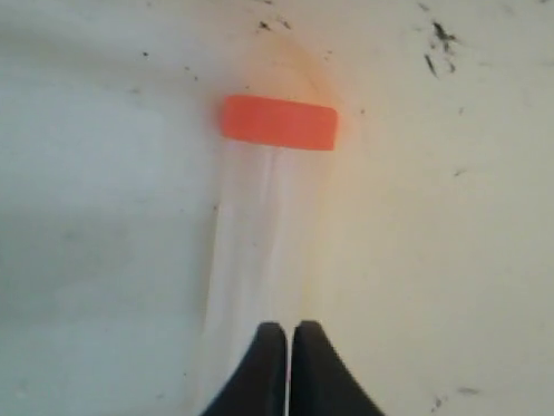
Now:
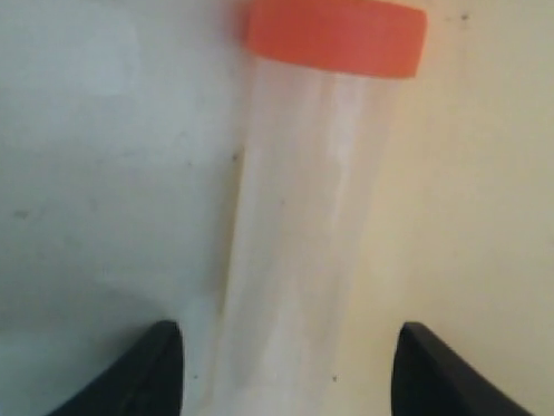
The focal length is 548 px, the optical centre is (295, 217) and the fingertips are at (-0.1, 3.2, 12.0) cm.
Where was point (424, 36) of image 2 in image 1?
[336, 124]
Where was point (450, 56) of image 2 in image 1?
[357, 136]
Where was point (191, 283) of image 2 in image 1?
[178, 306]
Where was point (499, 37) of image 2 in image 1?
[382, 122]
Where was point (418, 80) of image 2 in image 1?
[335, 152]
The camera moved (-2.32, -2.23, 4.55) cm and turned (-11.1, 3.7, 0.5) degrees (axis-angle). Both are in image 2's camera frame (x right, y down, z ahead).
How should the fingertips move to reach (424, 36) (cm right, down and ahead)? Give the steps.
In image 1: (336, 124)
Lens distortion: small
Corrected for the turn = (336, 124) rotated by (11.1, -3.7, -0.5) degrees = (300, 10)
Parallax in x = 300 - 424 = -124 px
Pixels from centre = 300 - 295 = 5 px
Depth = (focal length * move right - pixels from centre * move ahead) / parallax = (548 * (-2.32) - 5 * 4.55) / (-124) = (-1271.36 - 22.75) / (-124) = -1294.11 / (-124) = 10.4 cm
Right of the camera = (x - centre x) * depth / focal length = (424 - 295) * 10.4 / 548 = 2.4 cm
Down from the camera = (y - centre y) * depth / focal length = (36 - 217) * 10.4 / 548 = -3.4 cm
Offset = (right, down, depth) - fingertips = (2.4, -3.4, 10.4) - (-0.1, 3.2, 12.0) = (2.5, -6.6, -1.6) cm
Would closing now pinch that exact spot? no
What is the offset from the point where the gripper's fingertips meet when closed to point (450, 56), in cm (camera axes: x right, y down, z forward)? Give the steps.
In image 1: (357, 136)
Lens distortion: small
Corrected for the turn = (357, 136) rotated by (11.1, -3.7, -0.5) degrees = (322, 23)
Parallax in x = 322 - 450 = -128 px
Pixels from centre = 322 - 295 = 27 px
Depth = (focal length * move right - pixels from centre * move ahead) / parallax = (548 * (-2.32) - 27 * 4.55) / (-128) = (-1271.36 - 122.85) / (-128) = -1394.21 / (-128) = 10.9 cm
Right of the camera = (x - centre x) * depth / focal length = (450 - 295) * 10.9 / 548 = 3.1 cm
Down from the camera = (y - centre y) * depth / focal length = (56 - 217) * 10.9 / 548 = -3.2 cm
Offset = (right, down, depth) - fingertips = (3.1, -3.2, 10.9) - (-0.1, 3.2, 12.0) = (3.2, -6.4, -1.1) cm
Would closing now pinch that exact spot? no
